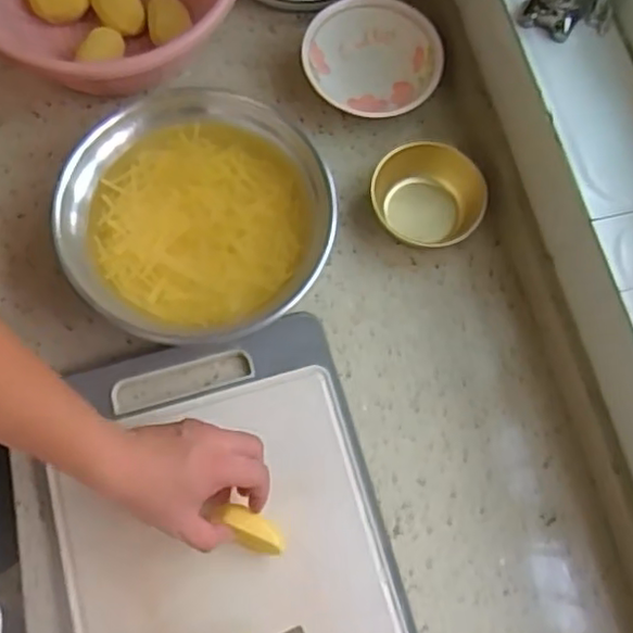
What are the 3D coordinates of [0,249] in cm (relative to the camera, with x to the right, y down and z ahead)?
(-33.0, -7.1, 73.2)

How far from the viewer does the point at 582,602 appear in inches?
24.86

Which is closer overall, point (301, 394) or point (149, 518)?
point (149, 518)

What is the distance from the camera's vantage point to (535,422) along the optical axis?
2.221 feet

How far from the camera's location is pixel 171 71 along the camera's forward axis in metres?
0.79

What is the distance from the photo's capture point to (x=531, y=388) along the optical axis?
686 mm

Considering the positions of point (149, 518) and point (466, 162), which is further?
point (466, 162)

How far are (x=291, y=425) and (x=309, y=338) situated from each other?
0.09 meters

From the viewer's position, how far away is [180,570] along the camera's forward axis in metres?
0.64

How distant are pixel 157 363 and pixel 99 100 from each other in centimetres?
30.9

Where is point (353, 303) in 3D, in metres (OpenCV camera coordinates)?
(0.038, -0.014, 0.715)

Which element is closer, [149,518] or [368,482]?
[149,518]

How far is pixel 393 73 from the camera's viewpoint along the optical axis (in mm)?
782

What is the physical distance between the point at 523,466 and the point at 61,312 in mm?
473

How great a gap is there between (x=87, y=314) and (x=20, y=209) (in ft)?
0.45

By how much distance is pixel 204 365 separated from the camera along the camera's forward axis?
2.244 feet

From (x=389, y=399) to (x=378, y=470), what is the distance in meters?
0.07

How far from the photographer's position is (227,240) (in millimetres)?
686

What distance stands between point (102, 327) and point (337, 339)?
23.3 cm

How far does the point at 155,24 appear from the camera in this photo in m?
0.78

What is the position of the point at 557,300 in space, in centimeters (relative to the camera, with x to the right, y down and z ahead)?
(22.9, -1.6, 66.5)
